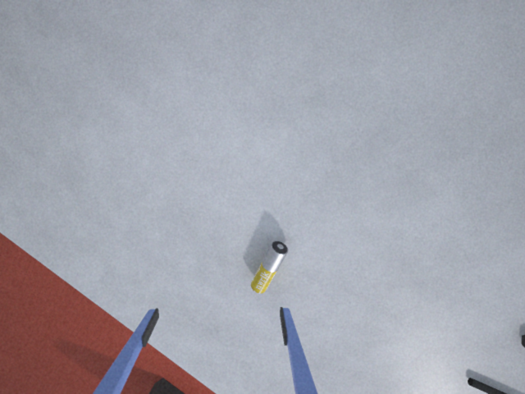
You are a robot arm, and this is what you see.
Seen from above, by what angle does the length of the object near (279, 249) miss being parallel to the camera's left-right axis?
69°

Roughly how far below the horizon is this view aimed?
58°

